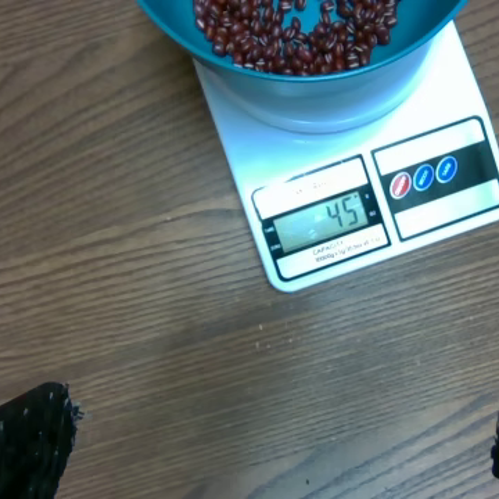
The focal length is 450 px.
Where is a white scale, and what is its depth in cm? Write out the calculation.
Pixel: (358, 194)
Edges: (235, 181), (481, 98)
Apparent size = √((481 − 235)² + (181 − 98)²) = 260 px
Actual size ≈ 15.0 cm
Depth = focal length × actual size ÷ apparent size = 450 × 15.0 ÷ 260 = 26.0 cm
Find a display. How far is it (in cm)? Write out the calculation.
Pixel: (334, 216)
Edges: (279, 236), (363, 206)
Apparent size = √((363 − 279)² + (236 − 206)²) = 89 px
Actual size ≈ 5.1 cm
Depth = focal length × actual size ÷ apparent size = 450 × 5.1 ÷ 89 = 25.8 cm
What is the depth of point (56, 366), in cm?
27.2
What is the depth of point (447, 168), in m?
0.261
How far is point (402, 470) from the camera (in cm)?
27.0
